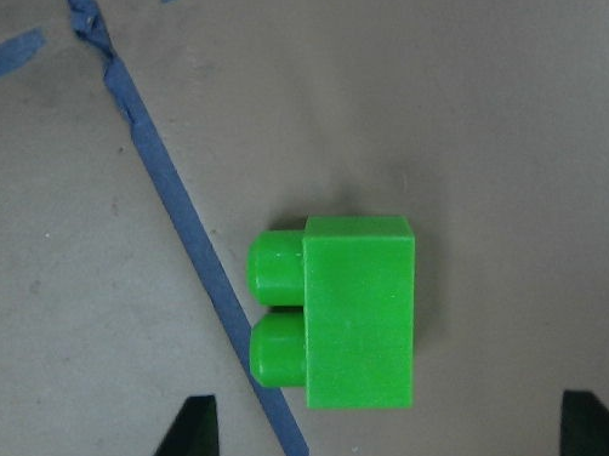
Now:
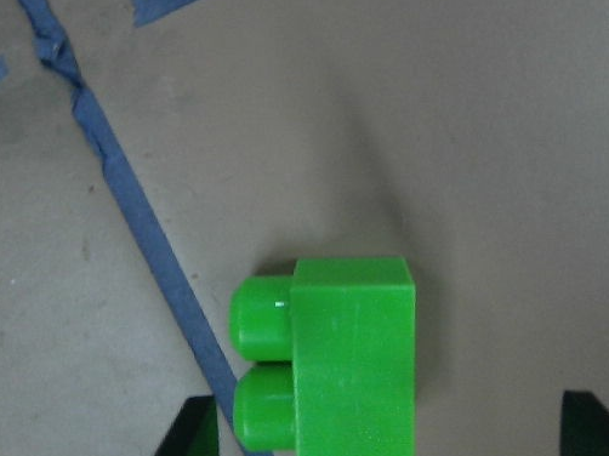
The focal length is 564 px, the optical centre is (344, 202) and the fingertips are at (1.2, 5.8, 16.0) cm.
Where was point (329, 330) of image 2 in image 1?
[337, 278]
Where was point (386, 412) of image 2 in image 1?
[387, 352]
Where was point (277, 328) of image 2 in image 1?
[290, 276]
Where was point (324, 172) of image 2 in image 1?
[333, 137]
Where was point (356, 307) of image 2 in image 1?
[361, 259]
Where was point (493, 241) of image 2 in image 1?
[486, 202]
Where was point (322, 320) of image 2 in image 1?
[330, 270]
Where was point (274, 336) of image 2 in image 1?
[288, 283]
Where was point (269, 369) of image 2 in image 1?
[282, 314]
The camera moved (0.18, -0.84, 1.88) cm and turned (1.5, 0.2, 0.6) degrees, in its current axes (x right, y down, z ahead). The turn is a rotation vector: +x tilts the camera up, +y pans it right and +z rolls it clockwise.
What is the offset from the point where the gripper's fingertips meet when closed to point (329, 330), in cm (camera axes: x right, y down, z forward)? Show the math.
In image 1: (337, 278)
Lens distortion: small
Without the rotation = (337, 278) rotated by (-1.5, -0.2, -0.6) degrees = (336, 293)
Parallax in y = 293 - 330 = -37 px
Pixels from centre = 293 - 202 = 91 px
Depth = (focal length * move down - pixels from centre * move ahead) / parallax = (564 * (-0.84) - 91 * 1.88) / (-37) = (-473.76 - 171.08) / (-37) = -644.84 / (-37) = 17.4 cm
Right of the camera = (x - centre x) * depth / focal length = (329 - 344) * 17.4 / 564 = -0.5 cm
Down from the camera = (y - centre y) * depth / focal length = (330 - 202) * 17.4 / 564 = 3.9 cm
Offset = (right, down, depth) - fingertips = (-0.5, 3.9, 17.4) - (1.2, 5.8, 16.0) = (-1.7, -1.9, 1.4) cm
Between the fingers? no
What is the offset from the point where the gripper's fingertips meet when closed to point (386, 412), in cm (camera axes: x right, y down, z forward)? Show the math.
In image 1: (387, 352)
Lens distortion: small
Without the rotation = (387, 352) rotated by (-1.5, -0.2, -0.6) degrees = (387, 367)
Parallax in y = 367 - 412 = -45 px
Pixels from centre = 367 - 202 = 165 px
Depth = (focal length * move down - pixels from centre * move ahead) / parallax = (564 * (-0.84) - 165 * 1.88) / (-45) = (-473.76 - 310.2) / (-45) = -783.96 / (-45) = 17.4 cm
Right of the camera = (x - centre x) * depth / focal length = (386 - 344) * 17.4 / 564 = 1.3 cm
Down from the camera = (y - centre y) * depth / focal length = (412 - 202) * 17.4 / 564 = 6.5 cm
Offset = (right, down, depth) - fingertips = (1.3, 6.5, 17.4) - (1.2, 5.8, 16.0) = (0.1, 0.7, 1.4) cm
Between the fingers? maybe
